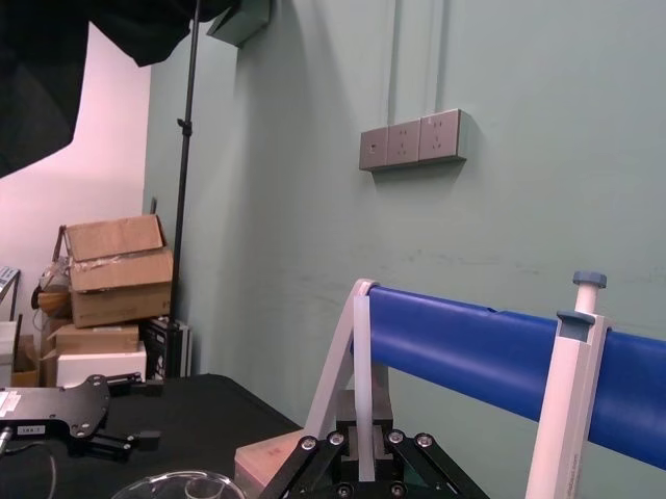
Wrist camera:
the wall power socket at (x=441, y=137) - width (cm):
9.0
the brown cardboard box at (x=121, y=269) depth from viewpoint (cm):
167.7
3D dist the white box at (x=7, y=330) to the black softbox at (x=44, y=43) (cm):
86.8
